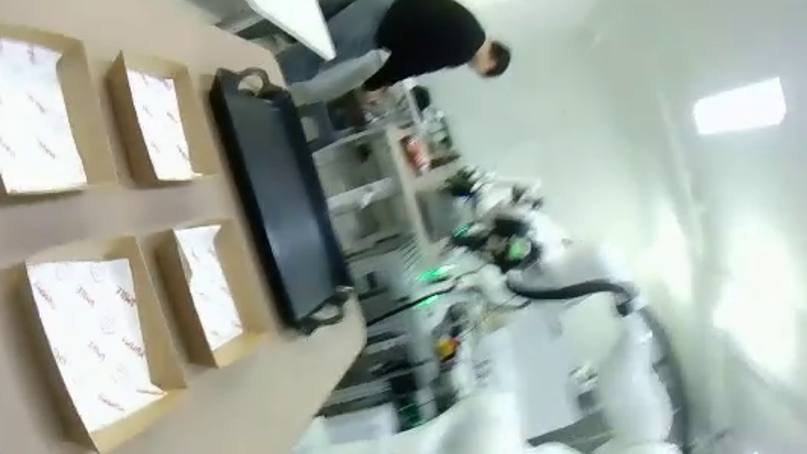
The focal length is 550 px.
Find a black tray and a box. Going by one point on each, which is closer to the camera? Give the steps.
Black tray: pixel (258, 122), depth ~ 80.6 cm
Box: pixel (109, 354), depth ~ 40.5 cm
Comparison: 40.5 < 80.6
Closer to the camera: box
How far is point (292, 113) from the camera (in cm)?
92.0
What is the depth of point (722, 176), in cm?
310.3
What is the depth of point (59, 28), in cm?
40.8
